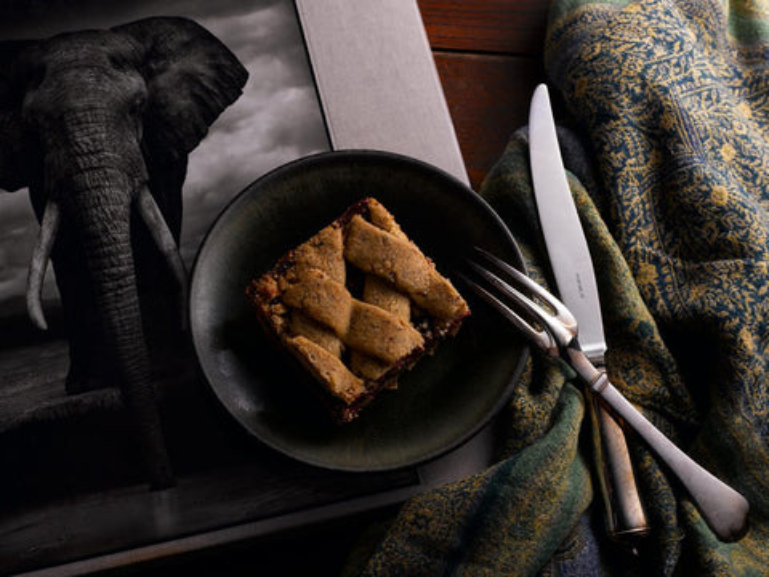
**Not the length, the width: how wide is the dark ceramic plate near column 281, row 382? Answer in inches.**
About 5.8 inches

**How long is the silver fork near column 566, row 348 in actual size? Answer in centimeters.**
About 17.3 centimeters

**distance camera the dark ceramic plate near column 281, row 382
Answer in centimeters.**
About 44.6 centimeters

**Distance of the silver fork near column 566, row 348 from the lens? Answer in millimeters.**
About 453 millimeters

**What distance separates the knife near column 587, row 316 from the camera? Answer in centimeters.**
About 46.3 centimeters

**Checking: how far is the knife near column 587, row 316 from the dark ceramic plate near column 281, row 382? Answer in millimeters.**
About 143 millimeters

